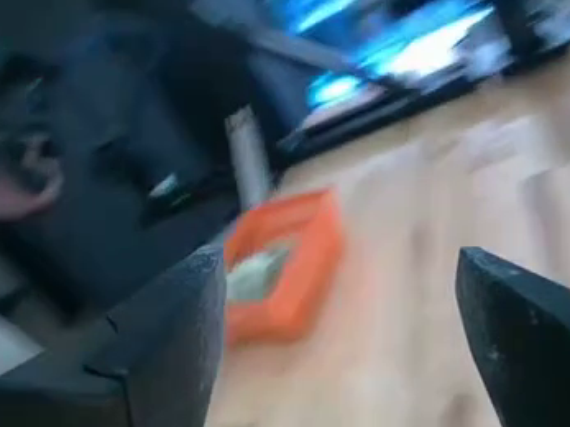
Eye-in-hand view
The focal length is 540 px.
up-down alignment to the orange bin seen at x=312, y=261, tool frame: down 19cm
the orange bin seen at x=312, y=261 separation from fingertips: 38cm
